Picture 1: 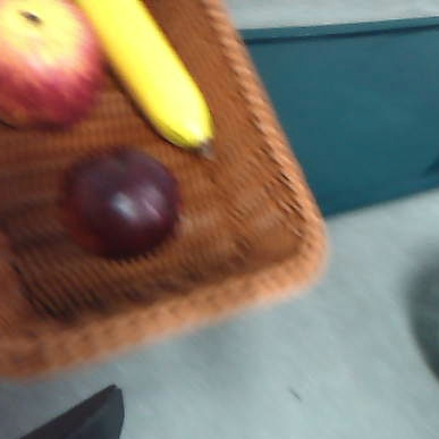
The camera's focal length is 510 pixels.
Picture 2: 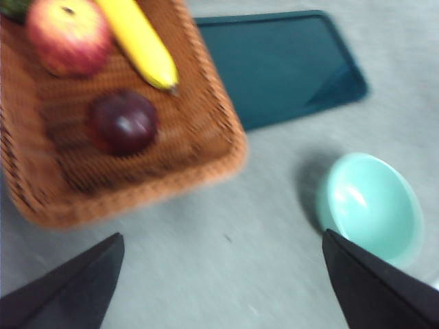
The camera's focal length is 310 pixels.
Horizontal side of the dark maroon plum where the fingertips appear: right
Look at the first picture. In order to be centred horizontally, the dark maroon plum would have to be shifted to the right.
